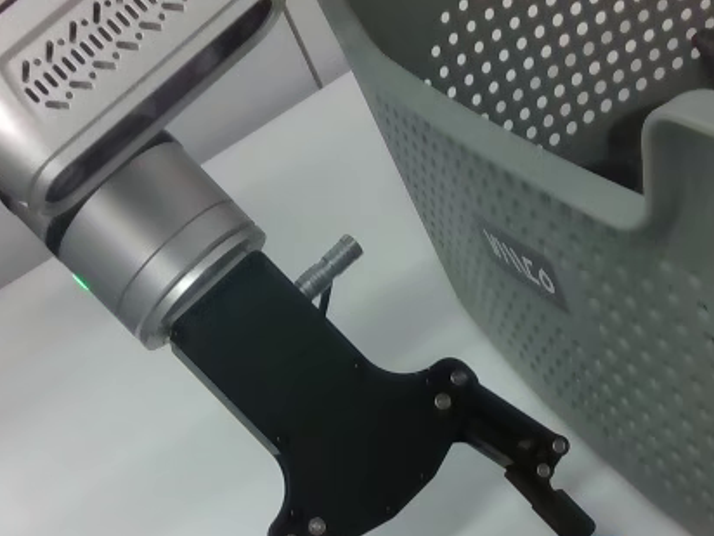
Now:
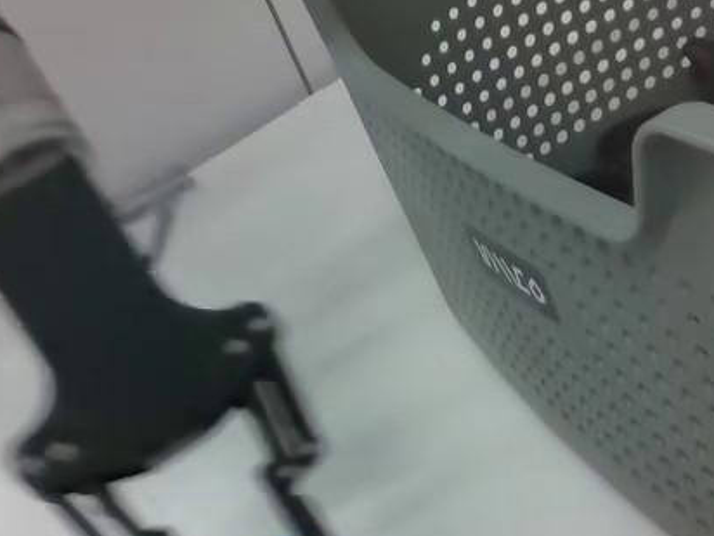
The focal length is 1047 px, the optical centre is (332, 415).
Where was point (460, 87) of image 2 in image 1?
[469, 78]
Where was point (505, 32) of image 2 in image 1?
[514, 23]
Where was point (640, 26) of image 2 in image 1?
[649, 17]
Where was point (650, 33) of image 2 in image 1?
[660, 24]
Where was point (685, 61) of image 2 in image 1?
[694, 52]
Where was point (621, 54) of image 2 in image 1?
[630, 45]
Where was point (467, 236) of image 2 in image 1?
[476, 227]
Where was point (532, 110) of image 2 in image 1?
[542, 101]
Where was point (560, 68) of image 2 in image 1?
[570, 59]
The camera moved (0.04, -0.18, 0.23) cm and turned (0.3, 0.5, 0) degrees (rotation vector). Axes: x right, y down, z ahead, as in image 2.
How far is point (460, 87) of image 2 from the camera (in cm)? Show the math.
In image 1: (469, 78)
Lens distortion: small
Without the rotation = (469, 78) rotated by (-0.3, -0.5, 0) degrees = (459, 84)
Disparity in y = 84 − 87 = -3 px, too small to triangulate
Depth by eye ≈ 47.9 cm
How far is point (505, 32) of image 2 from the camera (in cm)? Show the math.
In image 1: (514, 23)
Lens distortion: small
Without the rotation = (514, 23) rotated by (-0.3, -0.5, 0) degrees = (504, 30)
Disparity in y = 30 − 32 = -2 px, too small to triangulate
Depth by eye ≈ 47.7 cm
